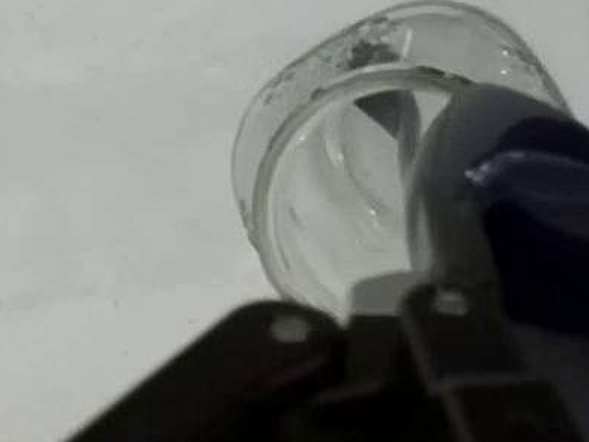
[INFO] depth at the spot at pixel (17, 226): 435 millimeters.
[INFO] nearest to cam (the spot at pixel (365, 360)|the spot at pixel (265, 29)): The spot at pixel (365, 360).
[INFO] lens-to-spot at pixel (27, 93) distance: 425 millimeters.
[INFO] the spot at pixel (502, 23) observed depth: 382 millimeters.
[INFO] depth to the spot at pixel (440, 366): 112 millimeters.
